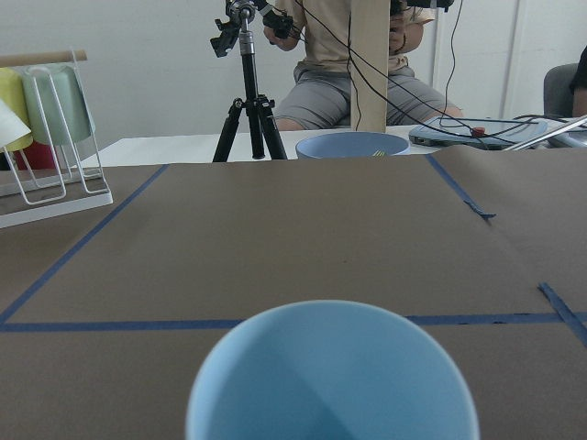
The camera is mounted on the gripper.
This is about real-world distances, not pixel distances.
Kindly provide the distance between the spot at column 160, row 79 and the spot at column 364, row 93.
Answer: 63.0 in
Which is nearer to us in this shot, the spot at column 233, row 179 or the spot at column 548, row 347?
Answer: The spot at column 548, row 347
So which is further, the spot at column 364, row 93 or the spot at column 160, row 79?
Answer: The spot at column 160, row 79
